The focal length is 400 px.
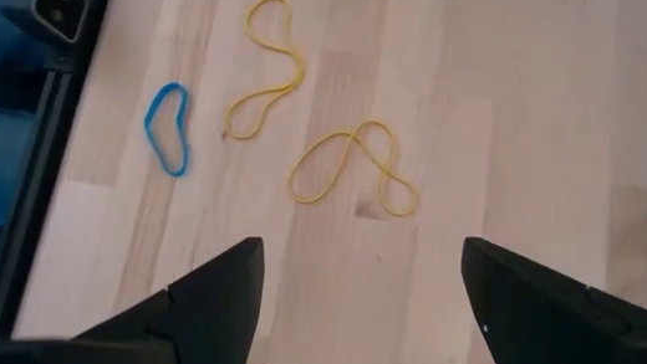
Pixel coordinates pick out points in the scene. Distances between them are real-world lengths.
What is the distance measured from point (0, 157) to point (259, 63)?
16.66 inches

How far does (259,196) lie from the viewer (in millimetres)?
310

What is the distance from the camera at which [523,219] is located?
11.79 inches

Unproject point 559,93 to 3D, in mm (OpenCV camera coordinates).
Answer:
(188, -70, 317)

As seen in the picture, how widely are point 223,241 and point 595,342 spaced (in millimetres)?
271

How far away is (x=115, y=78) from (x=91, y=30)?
0.05 metres

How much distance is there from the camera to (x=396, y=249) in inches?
11.76

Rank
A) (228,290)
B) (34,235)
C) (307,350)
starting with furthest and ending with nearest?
(34,235) > (307,350) > (228,290)

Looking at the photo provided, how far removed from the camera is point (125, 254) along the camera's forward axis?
1.001ft

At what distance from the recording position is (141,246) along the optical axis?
30.6cm

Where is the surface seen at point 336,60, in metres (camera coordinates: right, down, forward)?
(0.011, -0.099, 0.329)

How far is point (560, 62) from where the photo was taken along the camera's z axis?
0.32 meters

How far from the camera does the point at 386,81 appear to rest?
32.4cm

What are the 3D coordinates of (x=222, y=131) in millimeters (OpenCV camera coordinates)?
(-80, -40, 321)

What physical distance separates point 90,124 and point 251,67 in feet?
0.45

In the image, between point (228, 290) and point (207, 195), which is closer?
point (228, 290)

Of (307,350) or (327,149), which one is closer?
(307,350)

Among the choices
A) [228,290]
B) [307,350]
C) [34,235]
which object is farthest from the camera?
[34,235]

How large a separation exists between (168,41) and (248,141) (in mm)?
111

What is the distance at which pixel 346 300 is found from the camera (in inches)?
11.53

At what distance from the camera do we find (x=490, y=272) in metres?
0.09

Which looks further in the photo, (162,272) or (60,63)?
(60,63)

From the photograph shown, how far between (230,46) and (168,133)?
0.09 meters
